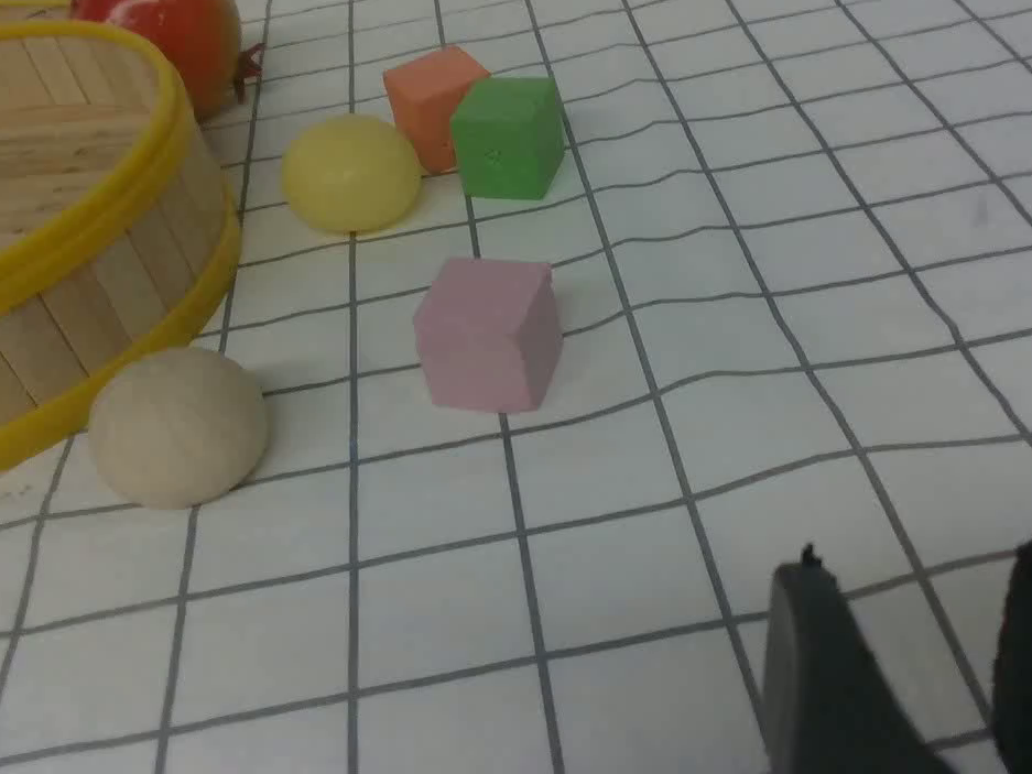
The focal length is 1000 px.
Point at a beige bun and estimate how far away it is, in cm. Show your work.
Pixel: (177, 426)
Opposite edges: (97, 469), (261, 387)
Span in pixels = √((261 − 97)² + (469 − 387)²) = 183 px
Real span ≈ 5.4 cm
Distance from the camera = focal length × real span ÷ span in pixels = 1000 × 5.4 ÷ 183 = 29.5 cm
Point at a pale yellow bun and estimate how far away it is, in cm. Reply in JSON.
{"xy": [349, 173], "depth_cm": 39.5}
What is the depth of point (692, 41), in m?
0.48
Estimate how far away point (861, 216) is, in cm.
36.5
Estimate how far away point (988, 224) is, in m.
0.35
